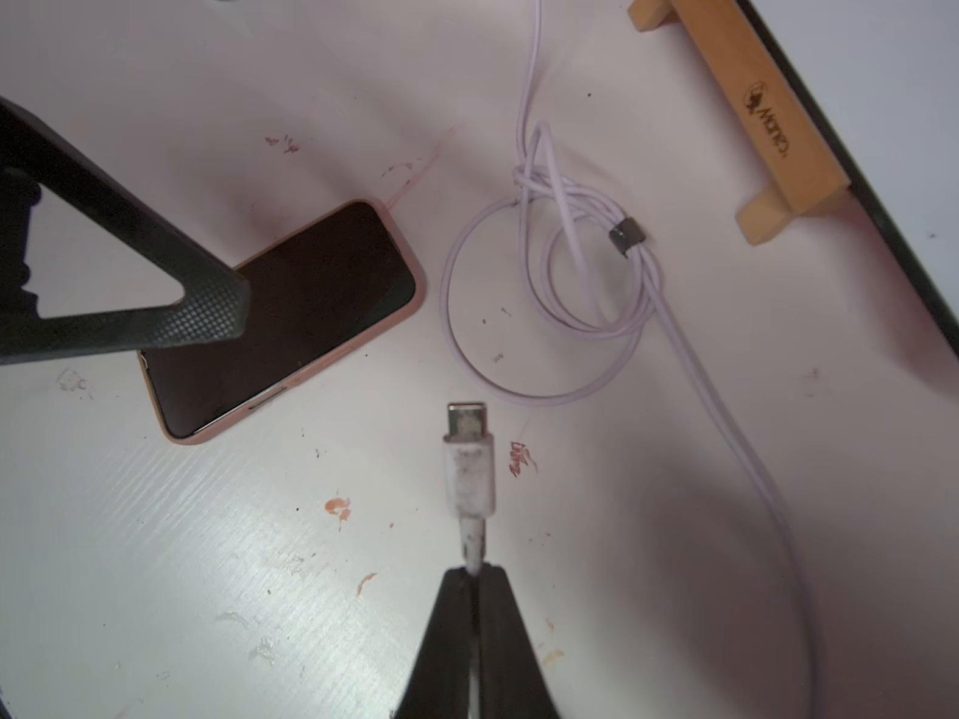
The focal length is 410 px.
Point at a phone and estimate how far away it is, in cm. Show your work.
Location: (337, 283)
Opposite edges: (151, 397), (401, 243)
Apparent size = √((401 - 151)² + (397 - 243)²) = 294 px
True size ≈ 15.3 cm
Depth = focal length × true size / apparent size = 410 × 15.3 / 294 = 21.3 cm
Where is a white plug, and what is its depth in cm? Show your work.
Location: (471, 498)
Opposite edges: (466, 403), (474, 575)
Apparent size = √((474 - 466)² + (575 - 403)²) = 172 px
True size ≈ 3.6 cm
Depth = focal length × true size / apparent size = 410 × 3.6 / 172 = 8.6 cm
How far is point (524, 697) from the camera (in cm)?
6.0
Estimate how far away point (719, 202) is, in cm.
23.7
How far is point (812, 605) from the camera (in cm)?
18.3
